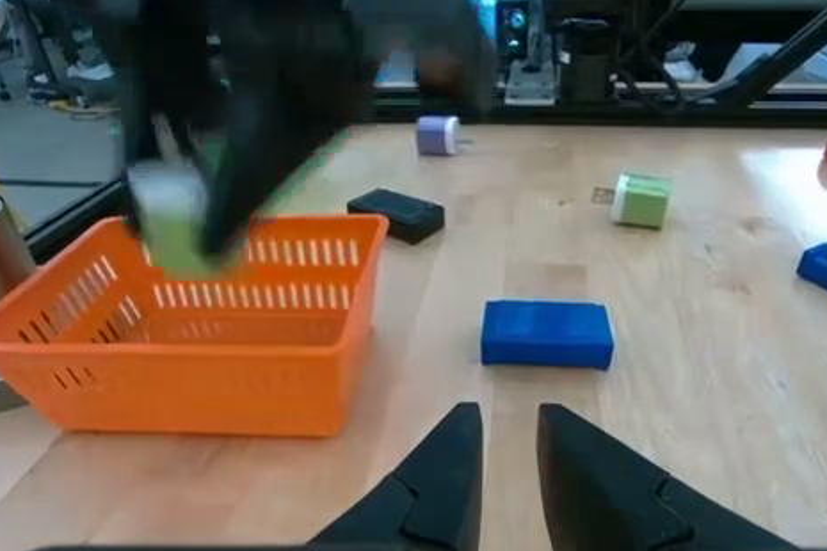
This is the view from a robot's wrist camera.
fingertips → the adapter @ (173, 207)	14 centimetres
